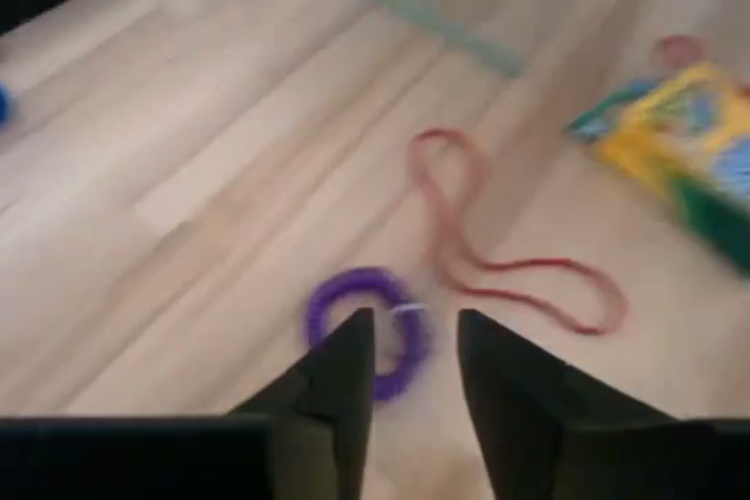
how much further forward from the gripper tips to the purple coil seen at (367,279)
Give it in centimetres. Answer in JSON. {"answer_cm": 7.7}
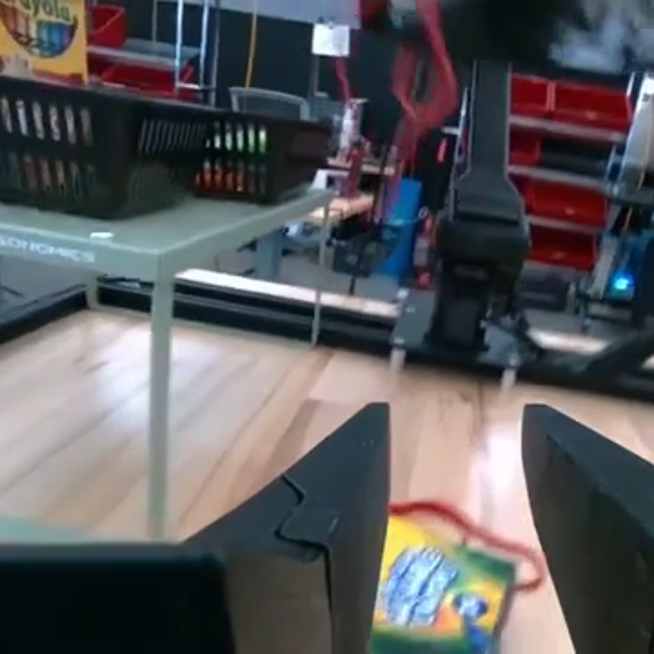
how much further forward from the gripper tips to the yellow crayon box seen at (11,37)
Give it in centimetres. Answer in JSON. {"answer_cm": 19.6}
